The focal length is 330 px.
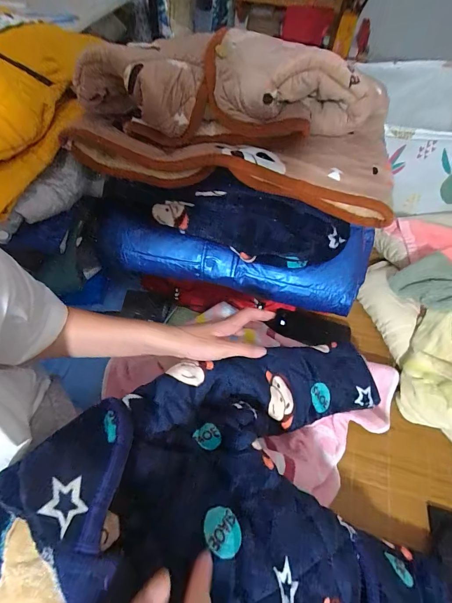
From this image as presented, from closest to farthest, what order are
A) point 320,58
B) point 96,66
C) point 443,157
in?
1. point 320,58
2. point 96,66
3. point 443,157

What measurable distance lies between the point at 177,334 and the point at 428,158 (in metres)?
0.751

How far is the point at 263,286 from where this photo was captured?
56.9cm

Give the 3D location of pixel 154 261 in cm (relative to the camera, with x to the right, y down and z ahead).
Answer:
(-12.8, -7.1, 59.8)

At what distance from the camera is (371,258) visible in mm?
845

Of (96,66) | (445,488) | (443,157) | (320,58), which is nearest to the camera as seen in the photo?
(320,58)

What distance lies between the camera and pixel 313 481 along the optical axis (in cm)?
50.9

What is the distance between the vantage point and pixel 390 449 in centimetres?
57.9

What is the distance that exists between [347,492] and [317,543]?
18.7 cm

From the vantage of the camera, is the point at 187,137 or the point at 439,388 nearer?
the point at 187,137

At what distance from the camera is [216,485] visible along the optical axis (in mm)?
349

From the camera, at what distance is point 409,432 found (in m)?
0.600

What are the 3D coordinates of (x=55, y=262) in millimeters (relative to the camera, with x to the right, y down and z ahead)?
(-279, -64, 545)

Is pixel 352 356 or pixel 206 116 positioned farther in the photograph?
pixel 352 356

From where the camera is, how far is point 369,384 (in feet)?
1.872

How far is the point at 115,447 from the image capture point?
0.295m

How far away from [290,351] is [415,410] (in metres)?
0.247

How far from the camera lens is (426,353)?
609 mm

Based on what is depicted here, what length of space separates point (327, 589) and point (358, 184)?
47.8 centimetres

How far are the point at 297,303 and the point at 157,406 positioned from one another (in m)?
0.312

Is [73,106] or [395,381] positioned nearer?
[73,106]

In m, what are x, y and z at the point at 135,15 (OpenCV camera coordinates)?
(-0.584, -1.842, 2.145)

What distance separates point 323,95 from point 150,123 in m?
0.232
